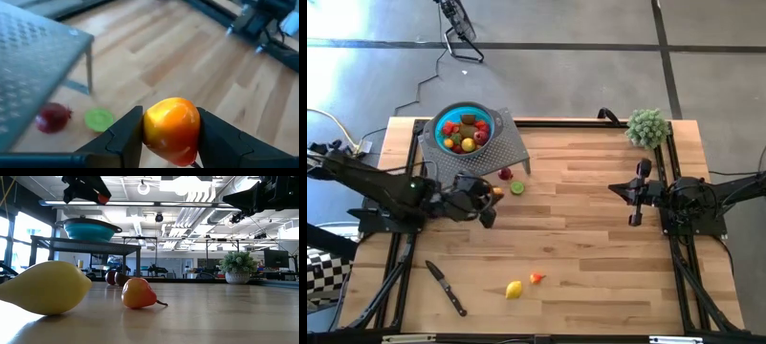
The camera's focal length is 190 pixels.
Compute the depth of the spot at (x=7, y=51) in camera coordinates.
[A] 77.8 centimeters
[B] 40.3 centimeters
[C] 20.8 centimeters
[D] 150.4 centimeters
C
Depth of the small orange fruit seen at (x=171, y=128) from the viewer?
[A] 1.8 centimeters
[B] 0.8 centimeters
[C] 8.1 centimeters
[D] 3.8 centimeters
C
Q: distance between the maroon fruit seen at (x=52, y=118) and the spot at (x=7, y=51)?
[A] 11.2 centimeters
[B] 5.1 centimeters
A
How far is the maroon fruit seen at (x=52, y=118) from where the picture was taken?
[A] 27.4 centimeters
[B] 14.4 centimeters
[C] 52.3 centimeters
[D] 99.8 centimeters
A
